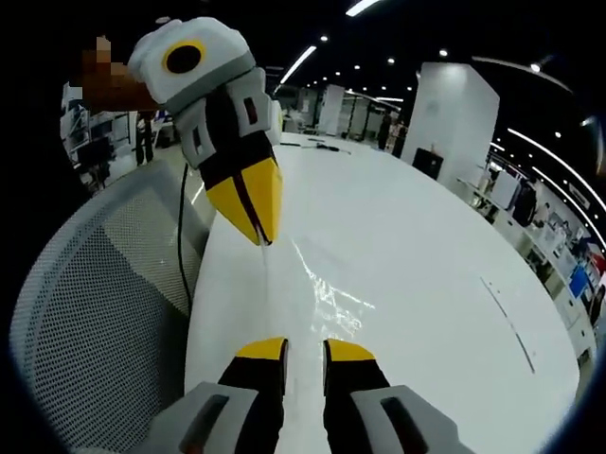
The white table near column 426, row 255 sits 0.372 metres from the camera.
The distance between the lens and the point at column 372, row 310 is 0.248 metres.
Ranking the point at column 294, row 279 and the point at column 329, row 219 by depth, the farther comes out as the point at column 329, row 219.
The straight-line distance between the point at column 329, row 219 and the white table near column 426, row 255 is 0.228 metres.
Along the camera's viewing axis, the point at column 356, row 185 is 0.624 metres out.
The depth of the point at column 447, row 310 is 0.257 metres.
